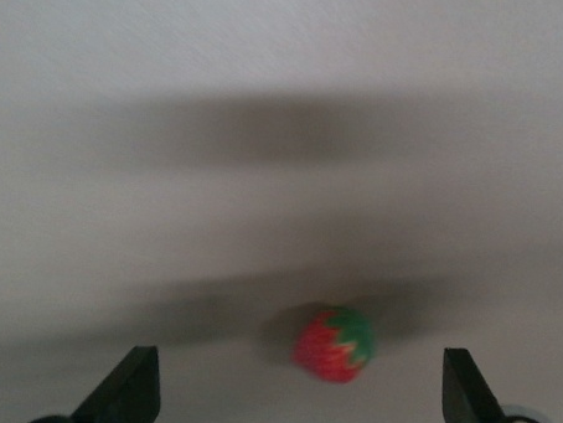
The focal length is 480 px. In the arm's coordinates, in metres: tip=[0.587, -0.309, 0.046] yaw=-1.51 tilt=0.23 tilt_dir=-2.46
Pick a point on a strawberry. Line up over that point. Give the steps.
Strawberry: at (332, 350)
Spot straight below the gripper: (292, 283)
Offset right in the picture: about 0.014 m
Offset up in the picture: about -0.019 m
Picture right, in the arm's axes = (cos(yaw), sin(yaw)) = (cos(-1.51), sin(-1.51)) = (0.061, -0.998)
Picture up, in the arm's axes = (-sin(yaw), cos(yaw)) = (0.998, 0.061)
Move = offset right * picture right + offset up * picture up = 0.014 * (0.061, -0.998) + (-0.019) * (0.998, 0.061) = (-0.018, -0.015) m
New position = tip + move = (0.587, -0.309) + (-0.018, -0.015) = (0.569, -0.324) m
Length of the move = sqrt((-0.018)^2 + (-0.015)^2) = 0.023 m
Lined up before the move (within 0.02 m)? 0.023 >= 0.02, so no
